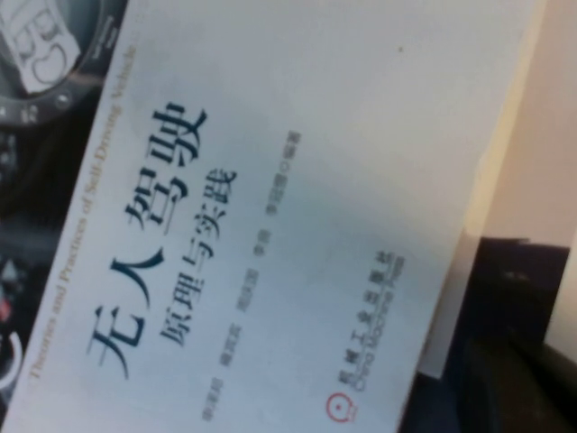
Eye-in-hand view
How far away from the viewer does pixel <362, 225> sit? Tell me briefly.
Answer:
Roughly 13.9 centimetres from the viewpoint.
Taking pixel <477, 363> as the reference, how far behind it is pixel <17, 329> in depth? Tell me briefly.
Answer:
7.2 centimetres, approximately.
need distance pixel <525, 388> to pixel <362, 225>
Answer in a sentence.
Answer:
I get 5.8 centimetres.
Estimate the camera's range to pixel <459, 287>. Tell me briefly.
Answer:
Looks like 13.4 centimetres.
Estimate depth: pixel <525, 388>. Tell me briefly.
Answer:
Approximately 9.1 centimetres.
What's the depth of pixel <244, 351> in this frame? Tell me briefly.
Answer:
About 14.7 centimetres.
